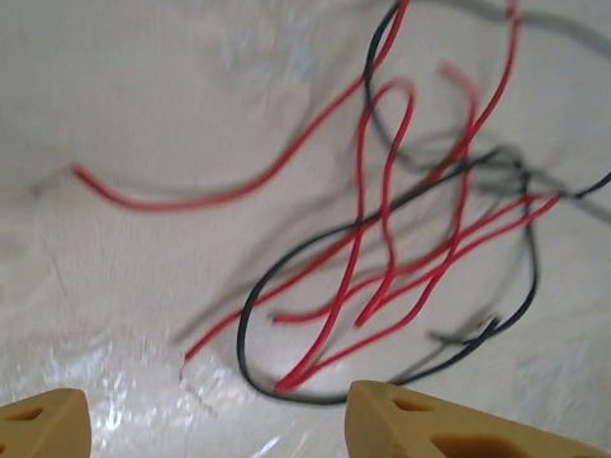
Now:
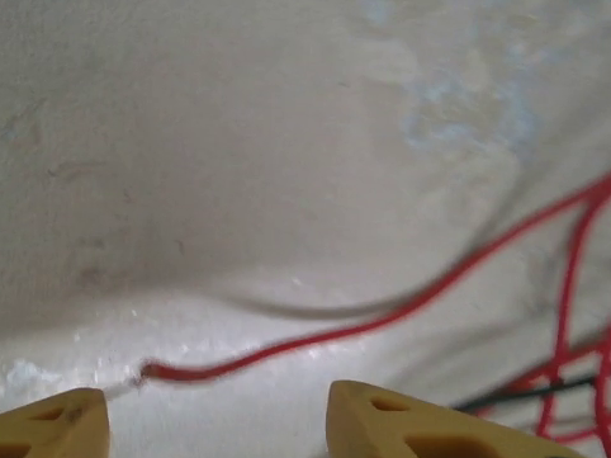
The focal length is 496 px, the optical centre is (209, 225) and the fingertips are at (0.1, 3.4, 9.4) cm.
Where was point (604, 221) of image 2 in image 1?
[376, 121]
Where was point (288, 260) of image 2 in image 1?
[167, 155]
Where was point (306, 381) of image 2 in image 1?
[197, 241]
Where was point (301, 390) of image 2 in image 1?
[194, 250]
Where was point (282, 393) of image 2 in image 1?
[182, 254]
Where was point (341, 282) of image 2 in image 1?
[207, 168]
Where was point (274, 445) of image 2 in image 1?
[182, 294]
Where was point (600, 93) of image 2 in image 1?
[351, 40]
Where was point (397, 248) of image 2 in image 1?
[240, 143]
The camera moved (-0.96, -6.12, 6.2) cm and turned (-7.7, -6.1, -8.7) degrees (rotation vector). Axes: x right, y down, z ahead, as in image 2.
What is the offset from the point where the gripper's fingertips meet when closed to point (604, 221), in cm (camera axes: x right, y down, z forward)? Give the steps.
In image 1: (376, 121)
Lens distortion: small
Corrected for the turn = (376, 121) rotated by (7.7, 6.1, 8.7) degrees = (465, 76)
Shift in y = 76 - 221 = -145 px
Pixels from centre = 76 - 225 = -149 px
Depth = (focal length × move down - pixels from centre × move ahead) / shift = (496 × (-6.12) - (-149) × 6.2) / (-145) = (-3035.52 - (-923.8)) / (-145) = -2111.72 / (-145) = 14.6 cm
Right of the camera ≈ 11.8 cm
Down from the camera ≈ -0.1 cm
Offset = (right, down, depth) - fingertips = (11.8, -0.1, 14.6) - (0.1, 3.4, 9.4) = (11.7, -3.5, 5.2) cm
Between the fingers? no
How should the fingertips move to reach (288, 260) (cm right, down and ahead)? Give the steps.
In image 1: (167, 155)
Lens distortion: small
Corrected for the turn = (167, 155) rotated by (7.7, 6.1, 8.7) degrees = (236, 84)
Shift in y = 84 - 260 = -176 px
Pixels from centre = 84 - 225 = -141 px
Depth = (focal length × move down - pixels from centre × move ahead) / shift = (496 × (-6.12) - (-141) × 6.2) / (-176) = (-3035.52 - (-874.2)) / (-176) = -2161.32 / (-176) = 12.3 cm
Right of the camera = (x - centre x) × depth / focal length = (288 - 209) × 12.3 / 496 = 2.0 cm
Down from the camera = (y - centre y) × depth / focal length = (260 - 225) × 12.3 / 496 = 0.9 cm
Offset = (right, down, depth) - fingertips = (2.0, 0.9, 12.3) - (0.1, 3.4, 9.4) = (1.9, -2.5, 2.9) cm
Between the fingers? no
